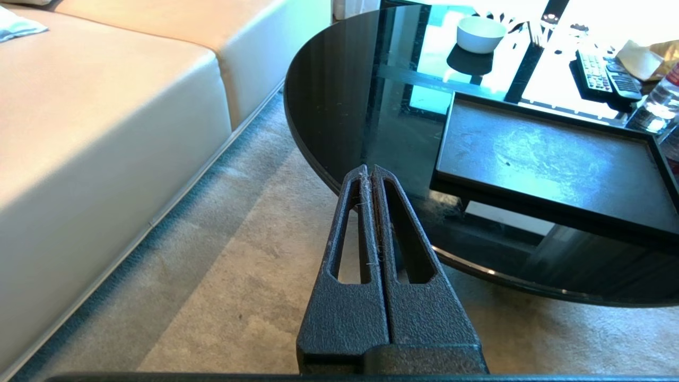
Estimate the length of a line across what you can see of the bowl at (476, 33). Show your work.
Actual size ≈ 10.5 cm
Opposite edges: (457, 27), (499, 41)
Size in pixels = √((499 − 457)² + (41 − 27)²) = 44 px
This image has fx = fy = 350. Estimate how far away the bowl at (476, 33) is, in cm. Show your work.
Distance from the camera = focal length × actual size ÷ size in pixels = 350 × 10.5 ÷ 44 = 83.5 cm
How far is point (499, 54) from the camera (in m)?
0.84
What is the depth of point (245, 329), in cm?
78.9
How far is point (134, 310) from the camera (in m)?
0.81
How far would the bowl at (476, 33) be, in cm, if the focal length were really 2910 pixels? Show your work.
Distance from the camera = focal length × actual size ÷ size in pixels = 2910 × 10.5 ÷ 44 = 694.4 cm
